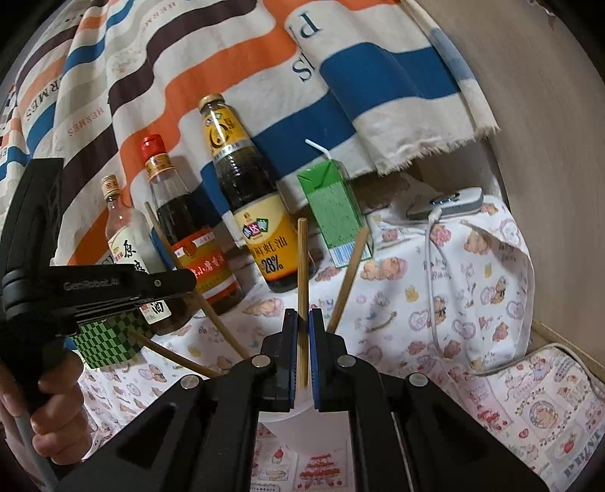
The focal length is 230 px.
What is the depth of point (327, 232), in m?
0.232
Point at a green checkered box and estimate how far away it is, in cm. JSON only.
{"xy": [116, 347], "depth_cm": 23.4}
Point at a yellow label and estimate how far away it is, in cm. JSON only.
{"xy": [267, 229], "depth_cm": 22.9}
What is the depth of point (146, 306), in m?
0.273
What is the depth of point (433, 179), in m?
0.301
